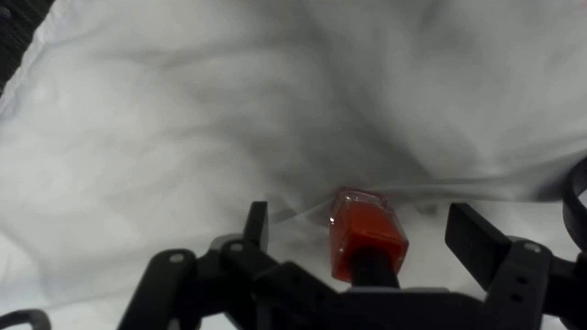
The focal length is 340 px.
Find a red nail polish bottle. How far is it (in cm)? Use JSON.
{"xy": [369, 229], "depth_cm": 14.2}
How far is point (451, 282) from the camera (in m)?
0.189
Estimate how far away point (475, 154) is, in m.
0.168
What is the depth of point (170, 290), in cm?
9.2
